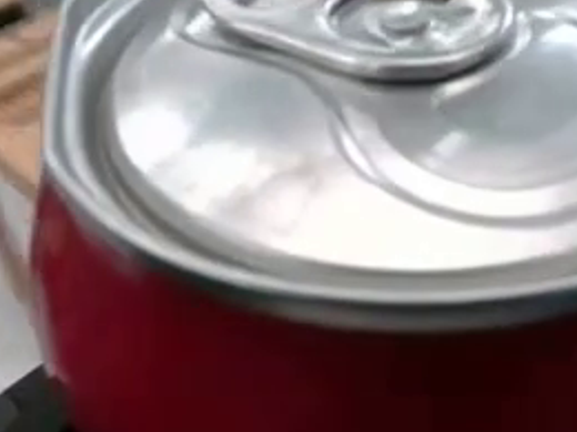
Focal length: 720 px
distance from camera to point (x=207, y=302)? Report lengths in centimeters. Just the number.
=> 5.4
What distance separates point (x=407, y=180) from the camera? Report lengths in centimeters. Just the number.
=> 5.7
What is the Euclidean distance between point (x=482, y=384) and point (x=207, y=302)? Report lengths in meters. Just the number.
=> 0.021
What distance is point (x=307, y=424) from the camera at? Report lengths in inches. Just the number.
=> 2.1
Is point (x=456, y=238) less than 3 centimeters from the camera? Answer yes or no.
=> no
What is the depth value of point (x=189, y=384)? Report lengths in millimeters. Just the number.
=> 57
